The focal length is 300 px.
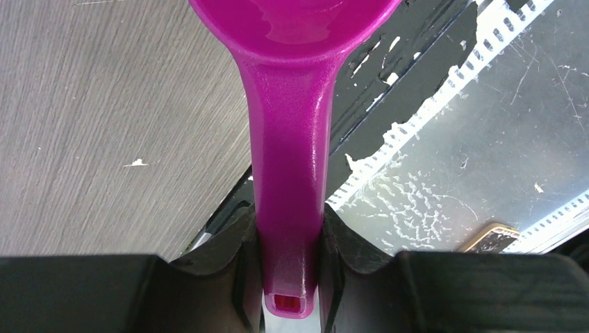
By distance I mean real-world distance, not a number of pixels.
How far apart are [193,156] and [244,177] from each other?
0.061 meters

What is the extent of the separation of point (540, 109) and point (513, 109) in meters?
0.037

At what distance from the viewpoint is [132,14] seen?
0.730 feet

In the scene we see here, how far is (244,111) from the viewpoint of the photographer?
287 millimetres

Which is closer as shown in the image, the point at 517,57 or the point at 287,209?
the point at 287,209

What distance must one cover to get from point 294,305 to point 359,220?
30.4cm

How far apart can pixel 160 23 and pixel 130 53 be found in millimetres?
36

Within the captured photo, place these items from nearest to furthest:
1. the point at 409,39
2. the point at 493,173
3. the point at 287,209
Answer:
1. the point at 287,209
2. the point at 409,39
3. the point at 493,173

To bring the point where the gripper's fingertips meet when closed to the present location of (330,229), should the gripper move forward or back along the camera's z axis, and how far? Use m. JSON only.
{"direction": "back", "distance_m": 0.049}

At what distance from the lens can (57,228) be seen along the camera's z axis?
0.338 m

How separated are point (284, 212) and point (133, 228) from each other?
32.3 cm

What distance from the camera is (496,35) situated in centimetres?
27.8

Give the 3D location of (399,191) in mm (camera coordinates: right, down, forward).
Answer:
(137, 29, 390)

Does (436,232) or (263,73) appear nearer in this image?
(263,73)

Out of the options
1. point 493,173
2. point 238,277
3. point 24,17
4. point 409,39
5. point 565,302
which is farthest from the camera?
point 493,173

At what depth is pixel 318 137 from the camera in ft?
0.298

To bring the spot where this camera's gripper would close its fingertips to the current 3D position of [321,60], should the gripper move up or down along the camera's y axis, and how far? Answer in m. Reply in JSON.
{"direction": "up", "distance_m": 0.046}

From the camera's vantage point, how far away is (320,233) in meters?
0.104

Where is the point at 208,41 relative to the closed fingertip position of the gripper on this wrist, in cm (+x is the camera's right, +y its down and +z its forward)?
(-6.8, -12.1, 9.4)

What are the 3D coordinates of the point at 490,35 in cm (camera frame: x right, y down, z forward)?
(18.3, -12.4, 27.7)

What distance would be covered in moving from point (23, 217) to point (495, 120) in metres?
0.535

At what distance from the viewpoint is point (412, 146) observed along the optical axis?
34.6cm

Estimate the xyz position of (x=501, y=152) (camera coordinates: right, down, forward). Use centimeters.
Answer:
(26.2, -2.1, 37.7)

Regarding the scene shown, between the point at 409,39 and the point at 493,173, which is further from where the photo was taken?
the point at 493,173

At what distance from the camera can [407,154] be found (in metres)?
0.352

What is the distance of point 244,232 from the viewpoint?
9.6cm

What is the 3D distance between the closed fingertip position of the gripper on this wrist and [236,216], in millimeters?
226
